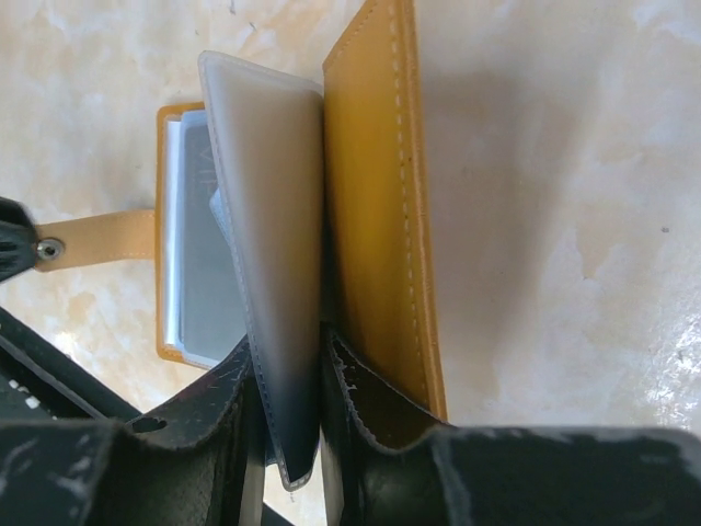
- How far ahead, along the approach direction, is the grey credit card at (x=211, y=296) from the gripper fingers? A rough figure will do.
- 3 centimetres
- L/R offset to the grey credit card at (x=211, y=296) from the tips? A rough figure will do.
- left: 3 centimetres
